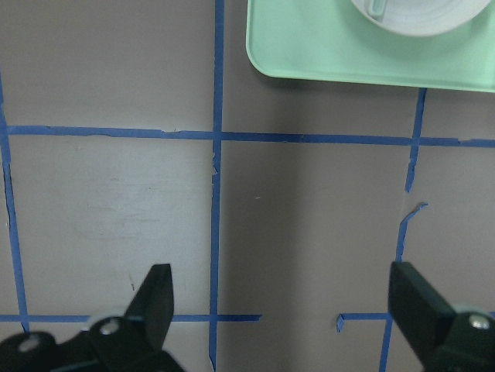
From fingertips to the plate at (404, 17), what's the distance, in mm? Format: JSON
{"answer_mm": 356}
